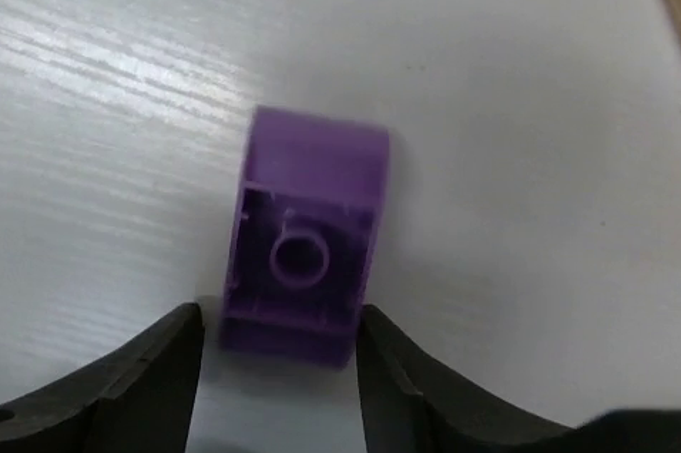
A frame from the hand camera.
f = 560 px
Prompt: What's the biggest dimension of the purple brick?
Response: Looks like 5.9 centimeters.

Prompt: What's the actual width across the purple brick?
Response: Probably around 3.1 centimeters.

